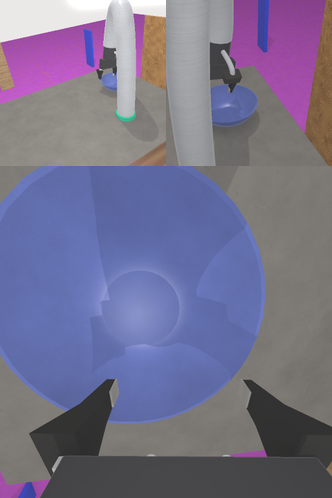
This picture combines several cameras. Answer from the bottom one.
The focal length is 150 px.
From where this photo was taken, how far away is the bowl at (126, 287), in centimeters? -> Approx. 14.6 centimeters
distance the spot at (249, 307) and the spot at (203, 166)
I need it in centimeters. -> Approx. 12.4 centimeters
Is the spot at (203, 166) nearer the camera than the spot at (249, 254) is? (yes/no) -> No
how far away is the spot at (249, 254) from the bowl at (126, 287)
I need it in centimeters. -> Approx. 10.5 centimeters
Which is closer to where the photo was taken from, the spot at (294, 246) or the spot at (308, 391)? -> The spot at (294, 246)
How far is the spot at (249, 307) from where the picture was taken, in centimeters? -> Approx. 12.4 centimeters
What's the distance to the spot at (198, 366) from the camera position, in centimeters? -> Approx. 16.0 centimeters
